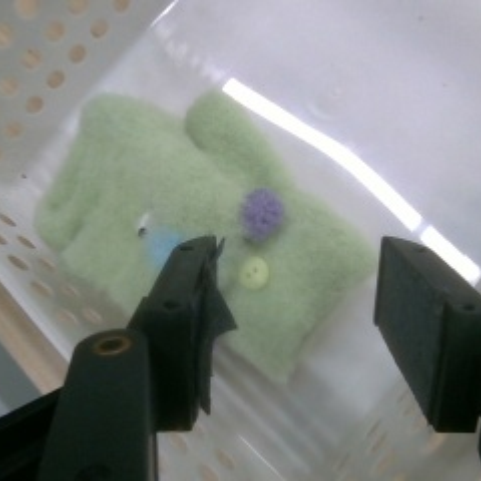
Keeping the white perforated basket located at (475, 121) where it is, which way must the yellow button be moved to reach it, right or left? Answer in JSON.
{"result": "right"}
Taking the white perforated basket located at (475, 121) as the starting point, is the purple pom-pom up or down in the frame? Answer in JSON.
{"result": "down"}
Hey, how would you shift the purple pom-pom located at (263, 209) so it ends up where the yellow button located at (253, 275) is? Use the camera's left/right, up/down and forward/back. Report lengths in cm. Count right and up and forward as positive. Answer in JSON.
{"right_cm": -0.4, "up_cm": -2.5, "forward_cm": -0.1}
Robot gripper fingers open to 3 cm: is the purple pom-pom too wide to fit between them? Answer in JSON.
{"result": false}
